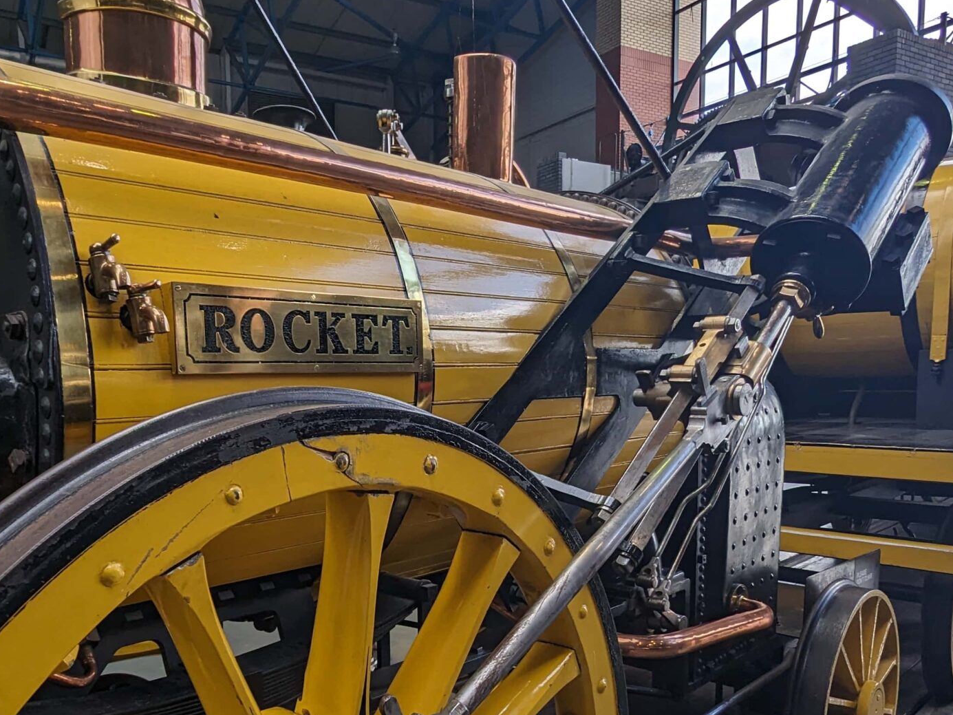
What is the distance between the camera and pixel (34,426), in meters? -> Close to 1.564 m.
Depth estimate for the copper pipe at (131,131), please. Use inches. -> Estimated at 66.5 in.
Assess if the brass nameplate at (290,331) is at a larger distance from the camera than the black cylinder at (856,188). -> no
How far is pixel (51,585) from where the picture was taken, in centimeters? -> Maybe 118.4 cm.
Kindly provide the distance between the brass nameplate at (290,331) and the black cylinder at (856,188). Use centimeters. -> approx 141.6 cm
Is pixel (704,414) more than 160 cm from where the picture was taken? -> yes
